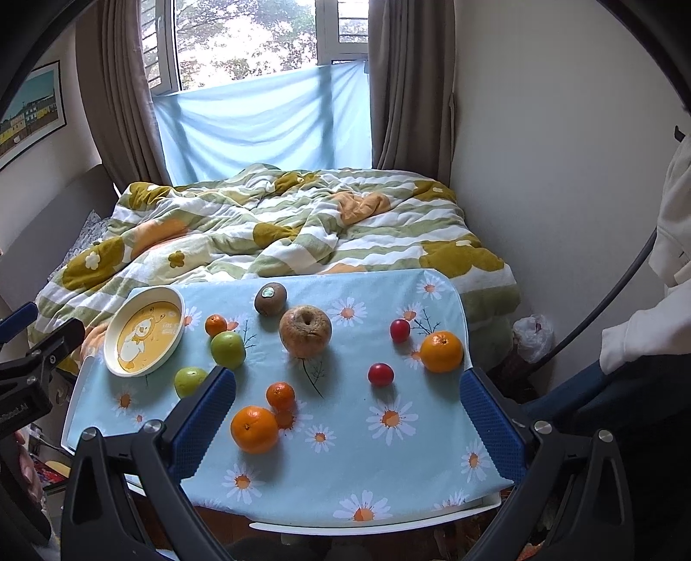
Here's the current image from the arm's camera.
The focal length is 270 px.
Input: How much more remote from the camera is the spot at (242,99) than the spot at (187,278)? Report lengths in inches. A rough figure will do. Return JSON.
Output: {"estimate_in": 14}
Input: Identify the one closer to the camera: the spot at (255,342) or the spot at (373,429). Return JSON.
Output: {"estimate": "spot at (373,429)"}
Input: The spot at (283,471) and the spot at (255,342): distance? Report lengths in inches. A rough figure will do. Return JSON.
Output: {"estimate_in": 8}
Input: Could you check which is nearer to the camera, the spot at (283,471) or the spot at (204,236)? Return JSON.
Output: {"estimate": "spot at (283,471)"}
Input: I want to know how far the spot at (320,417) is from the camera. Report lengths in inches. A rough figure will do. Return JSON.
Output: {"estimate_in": 12}
